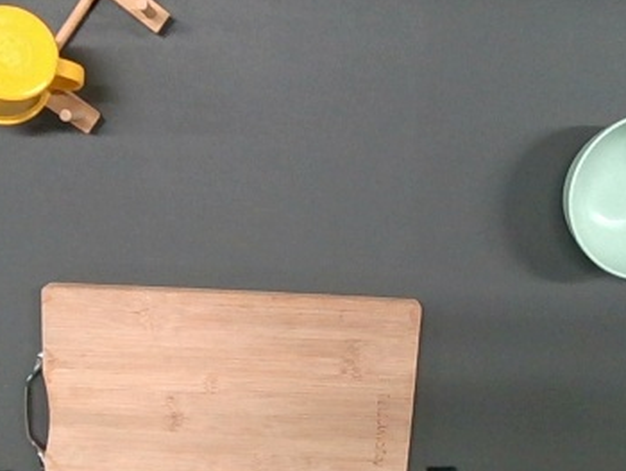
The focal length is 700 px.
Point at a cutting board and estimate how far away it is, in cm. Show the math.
Location: (244, 418)
Opposite edges: (50, 409), (411, 425)
Size in the image = √((411 − 50)² + (425 − 409)²) = 361 px
Real size ≈ 32.4 cm
Distance = focal length × real size / size in the image = 700 × 32.4 / 361 = 62.8 cm
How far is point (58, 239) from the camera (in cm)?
60.4
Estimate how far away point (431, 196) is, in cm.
59.5
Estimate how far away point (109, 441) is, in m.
0.628
